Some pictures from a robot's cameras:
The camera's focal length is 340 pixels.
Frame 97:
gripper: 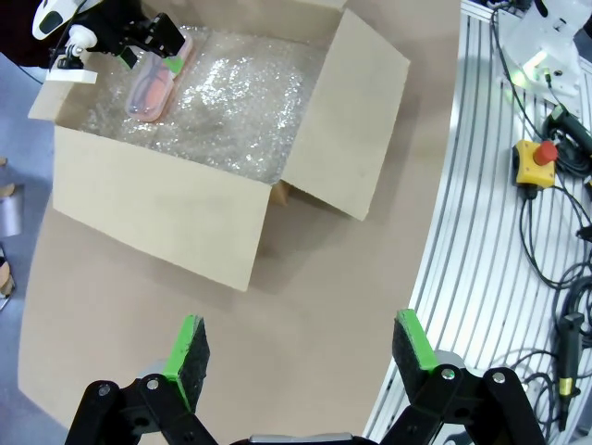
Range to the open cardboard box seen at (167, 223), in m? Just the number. 0.331
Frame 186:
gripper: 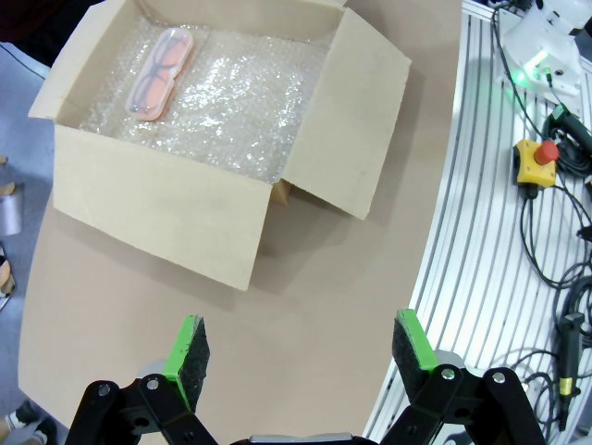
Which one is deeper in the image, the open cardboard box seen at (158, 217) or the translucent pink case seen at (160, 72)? translucent pink case
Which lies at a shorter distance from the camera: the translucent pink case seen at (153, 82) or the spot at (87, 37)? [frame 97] spot at (87, 37)
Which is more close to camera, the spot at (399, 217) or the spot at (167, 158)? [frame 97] spot at (167, 158)
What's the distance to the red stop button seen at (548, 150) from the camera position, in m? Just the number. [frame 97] 0.451
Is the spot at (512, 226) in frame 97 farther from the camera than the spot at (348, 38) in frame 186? Yes.
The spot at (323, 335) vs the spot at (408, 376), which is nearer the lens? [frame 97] spot at (408, 376)
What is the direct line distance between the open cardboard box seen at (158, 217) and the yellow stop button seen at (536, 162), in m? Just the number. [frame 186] 0.611
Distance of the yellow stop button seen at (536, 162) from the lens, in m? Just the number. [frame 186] 0.492
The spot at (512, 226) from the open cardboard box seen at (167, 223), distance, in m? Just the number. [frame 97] 0.579
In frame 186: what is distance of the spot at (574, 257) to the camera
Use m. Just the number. 0.515
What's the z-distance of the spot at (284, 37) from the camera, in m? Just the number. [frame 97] 0.452
